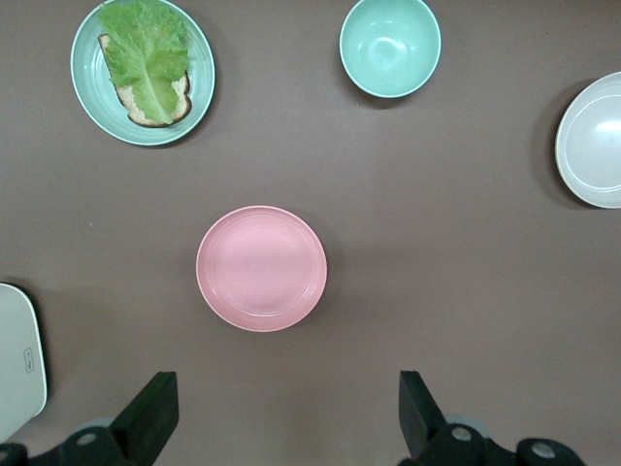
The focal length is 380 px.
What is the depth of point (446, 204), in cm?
58.1
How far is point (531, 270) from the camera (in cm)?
59.9
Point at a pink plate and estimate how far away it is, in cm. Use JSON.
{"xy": [262, 267], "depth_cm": 59.2}
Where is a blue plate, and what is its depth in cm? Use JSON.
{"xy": [391, 43], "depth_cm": 53.2}
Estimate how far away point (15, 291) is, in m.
0.575
